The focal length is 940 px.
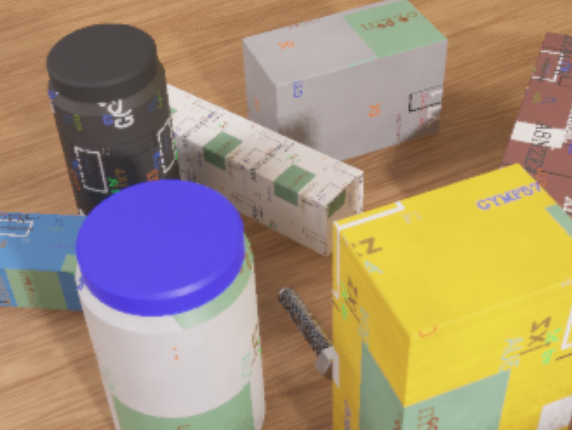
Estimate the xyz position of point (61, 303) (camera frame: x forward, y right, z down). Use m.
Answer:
(0.566, -0.138, 0.055)

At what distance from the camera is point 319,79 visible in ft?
2.00

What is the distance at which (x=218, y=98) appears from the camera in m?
0.72

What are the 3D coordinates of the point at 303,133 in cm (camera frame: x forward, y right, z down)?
(63.3, 1.1, -5.5)

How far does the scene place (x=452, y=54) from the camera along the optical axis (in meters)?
0.75

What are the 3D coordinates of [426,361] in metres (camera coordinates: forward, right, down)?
(0.361, 0.053, 0.055)

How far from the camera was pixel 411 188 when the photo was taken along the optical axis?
2.103ft

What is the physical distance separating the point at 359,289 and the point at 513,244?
63 millimetres

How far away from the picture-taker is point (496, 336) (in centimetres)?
36.9

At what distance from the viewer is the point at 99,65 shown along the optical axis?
53.1cm

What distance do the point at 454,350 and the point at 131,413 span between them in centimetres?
17.1

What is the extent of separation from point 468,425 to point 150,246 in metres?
0.16

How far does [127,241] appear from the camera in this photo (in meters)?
0.41

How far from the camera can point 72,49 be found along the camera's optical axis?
1.787ft

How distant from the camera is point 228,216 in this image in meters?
0.42

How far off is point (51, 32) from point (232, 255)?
0.47m
